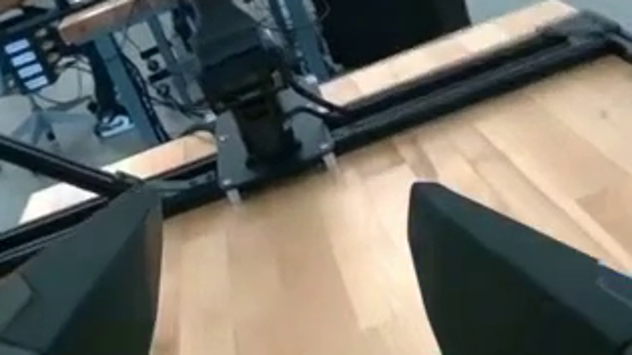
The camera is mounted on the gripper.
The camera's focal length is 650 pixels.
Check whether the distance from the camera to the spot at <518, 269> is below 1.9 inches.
No

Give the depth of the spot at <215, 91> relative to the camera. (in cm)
Maybe 63 centimetres.

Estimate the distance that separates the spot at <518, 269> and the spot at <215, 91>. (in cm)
57 centimetres or so.

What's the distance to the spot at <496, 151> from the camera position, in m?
Looks like 0.62 metres.

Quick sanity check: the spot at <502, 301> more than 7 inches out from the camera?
No

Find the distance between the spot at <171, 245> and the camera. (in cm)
Estimated at 65 centimetres.

